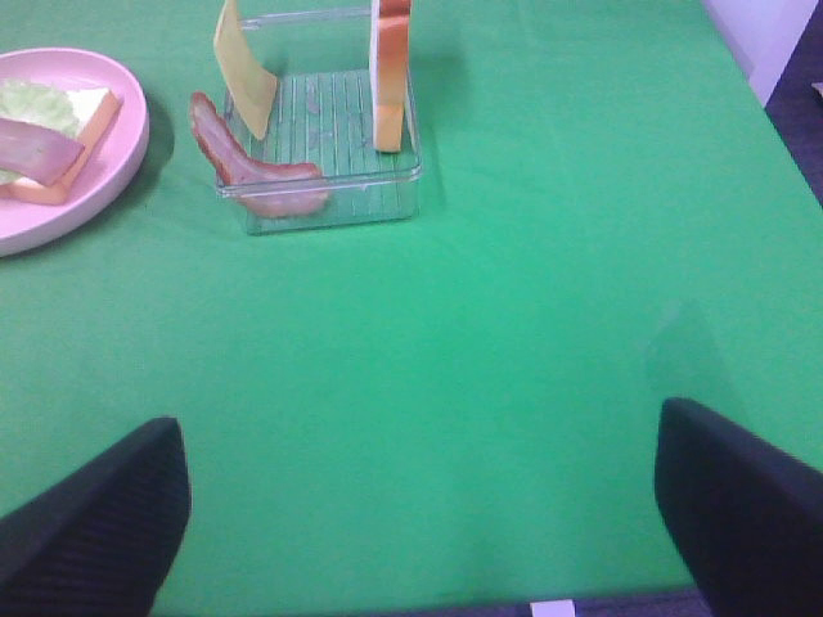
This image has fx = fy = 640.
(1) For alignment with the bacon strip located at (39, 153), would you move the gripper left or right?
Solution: Left.
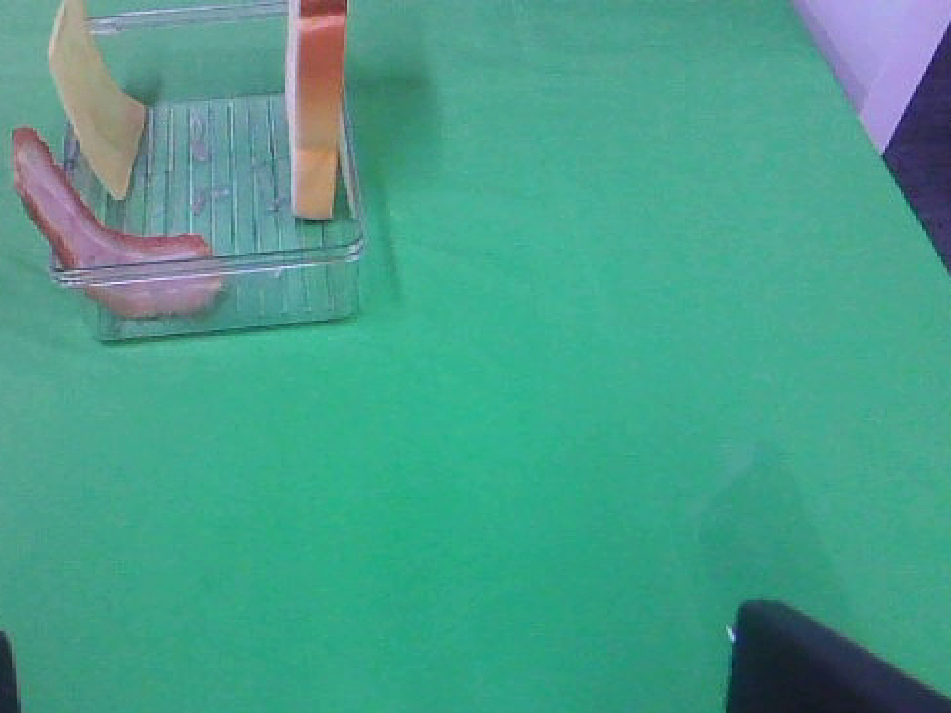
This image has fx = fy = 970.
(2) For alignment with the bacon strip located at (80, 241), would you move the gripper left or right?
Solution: Left.
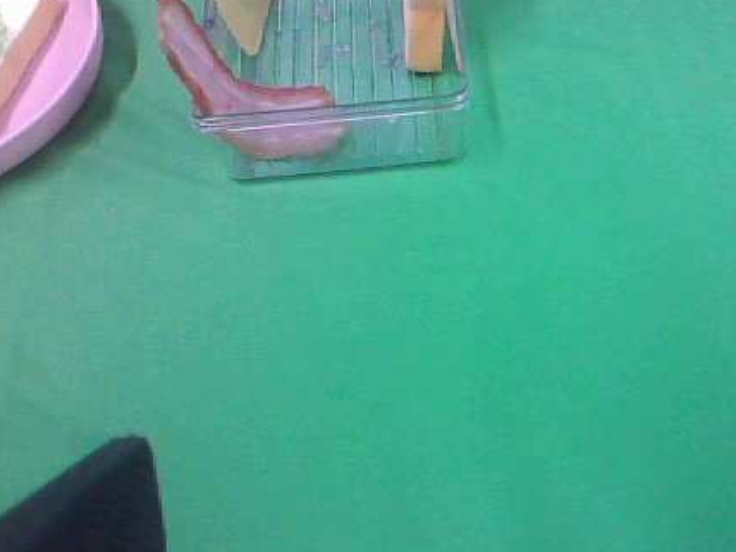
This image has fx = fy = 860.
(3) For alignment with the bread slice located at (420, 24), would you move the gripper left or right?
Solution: Left.
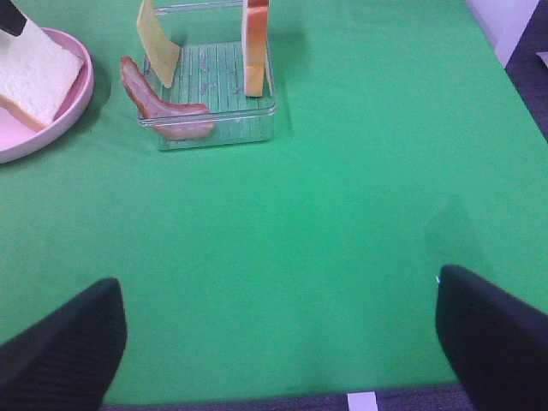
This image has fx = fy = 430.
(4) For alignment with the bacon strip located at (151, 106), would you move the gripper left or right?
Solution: Left.
